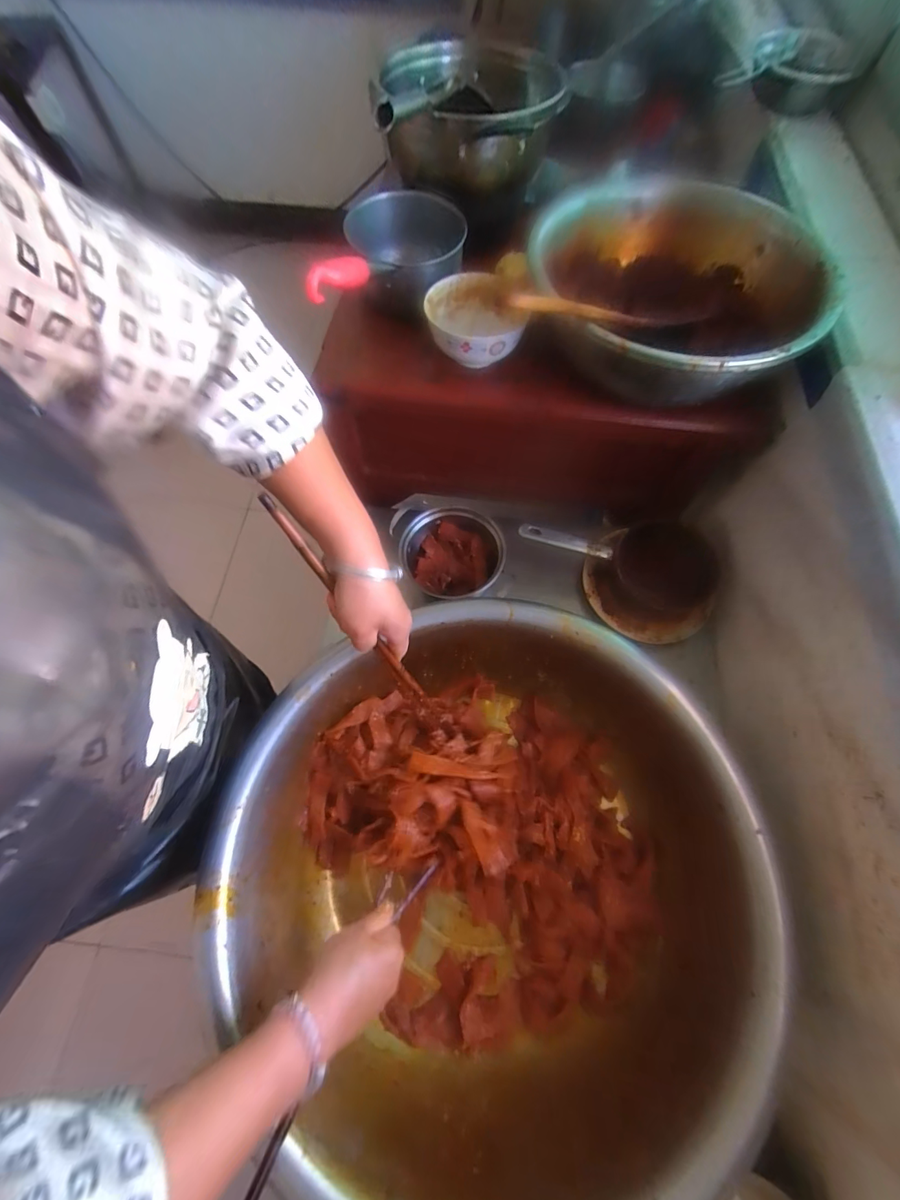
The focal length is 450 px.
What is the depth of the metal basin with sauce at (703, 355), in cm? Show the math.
Edges: (536, 289), (841, 289)
True span ≈ 37.1 cm
Apparent span = 841 − 536 = 305 px
Distance from the camera = focal length × true span ÷ apparent span = 450 × 37.1 ÷ 305 = 54.7 cm
